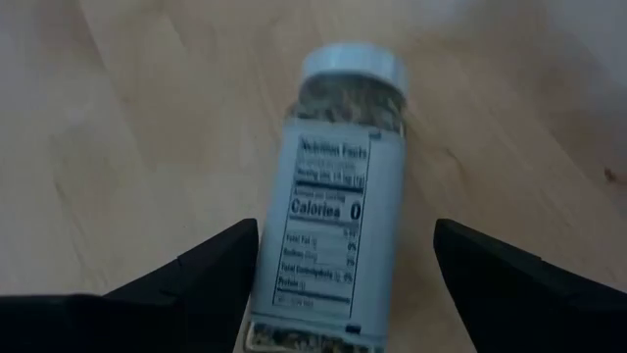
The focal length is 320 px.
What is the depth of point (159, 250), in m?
0.141
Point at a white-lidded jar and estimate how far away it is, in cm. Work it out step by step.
Pixel: (343, 196)
Edges: (272, 195), (398, 208)
Apparent size = √((398 - 272)² + (208 - 195)²) = 127 px
Actual size ≈ 3.9 cm
Depth = focal length · actual size / apparent size = 320 · 3.9 / 127 = 9.8 cm
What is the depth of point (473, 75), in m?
0.151
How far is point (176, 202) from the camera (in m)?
0.146
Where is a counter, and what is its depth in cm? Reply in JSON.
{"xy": [118, 117], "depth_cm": 16.1}
